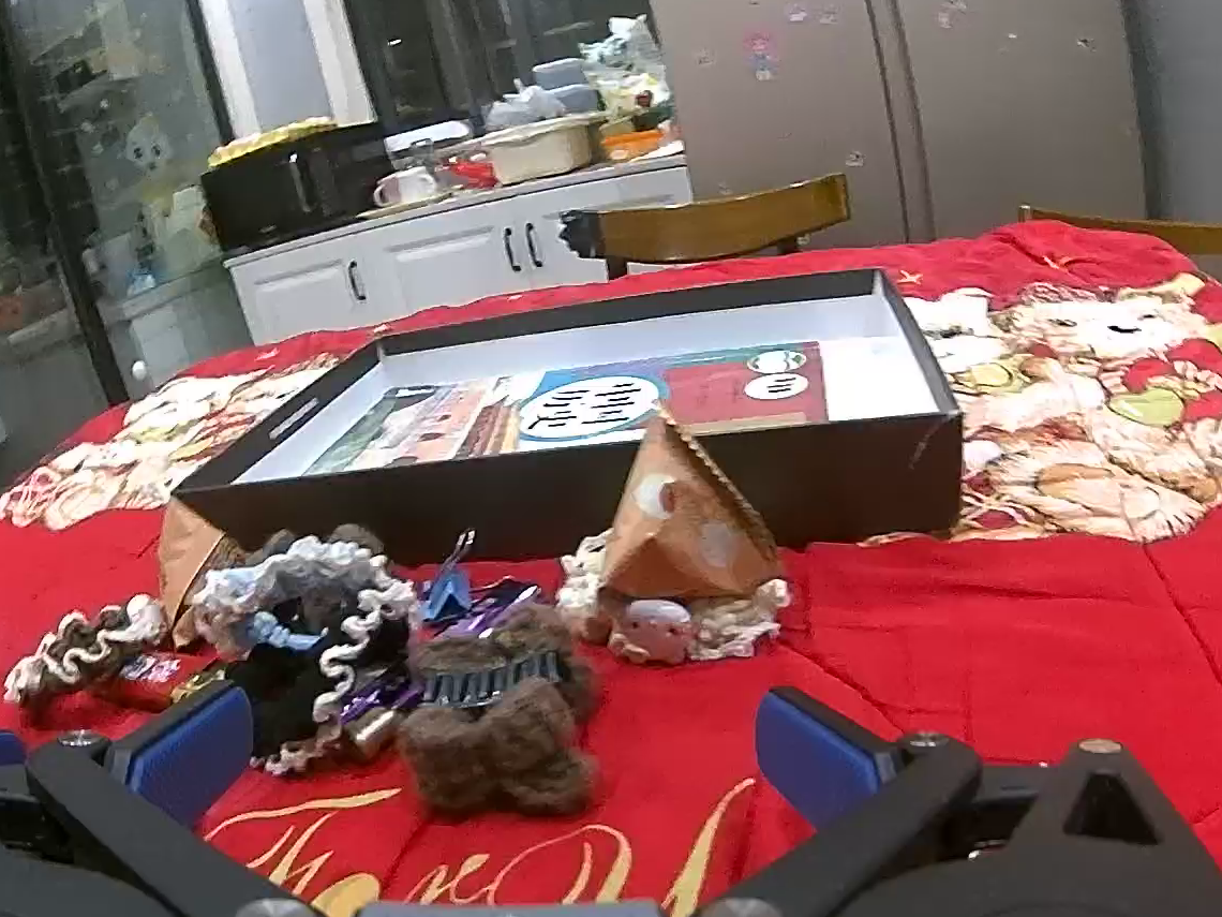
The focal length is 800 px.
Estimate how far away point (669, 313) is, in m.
0.449
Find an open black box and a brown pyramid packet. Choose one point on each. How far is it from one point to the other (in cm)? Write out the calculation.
Open black box: at (926, 460), depth: about 23.0 cm
Brown pyramid packet: at (680, 514), depth: about 21.3 cm
Gap across the image: about 8.8 cm
Depth gap = 23.0 - 21.3 = 1.7 cm
Total distance = sqrt(gap across the image^2 + depth gap^2) = sqrt(8.8^2 + 1.7^2) = 9.0 cm
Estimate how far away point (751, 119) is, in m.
1.310
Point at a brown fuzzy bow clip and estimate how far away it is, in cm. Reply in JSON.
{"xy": [500, 760], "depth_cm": 17.7}
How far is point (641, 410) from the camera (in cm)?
38.6
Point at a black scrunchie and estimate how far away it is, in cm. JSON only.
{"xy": [317, 675], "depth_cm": 22.2}
